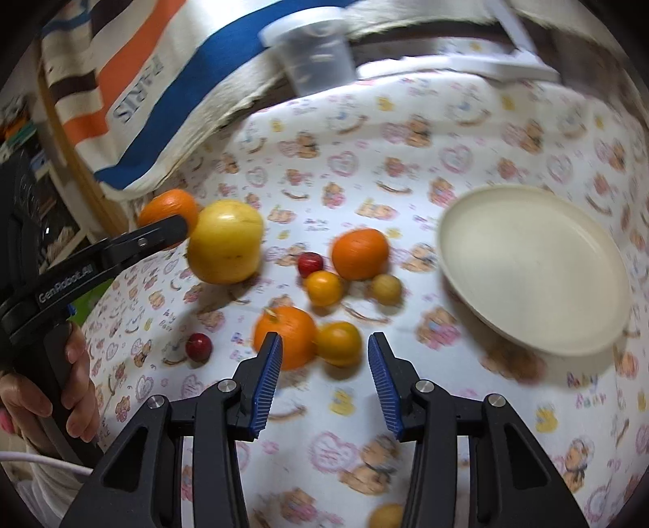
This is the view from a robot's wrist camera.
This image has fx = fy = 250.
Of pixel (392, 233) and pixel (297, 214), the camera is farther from pixel (297, 214).
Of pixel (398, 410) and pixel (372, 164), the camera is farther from pixel (372, 164).
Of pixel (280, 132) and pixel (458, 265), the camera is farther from pixel (280, 132).
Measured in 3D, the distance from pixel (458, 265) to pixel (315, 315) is 120 mm.
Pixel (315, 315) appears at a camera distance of 196 mm.
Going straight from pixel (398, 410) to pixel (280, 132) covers 304 mm.
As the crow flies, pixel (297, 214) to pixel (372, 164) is 117 mm.
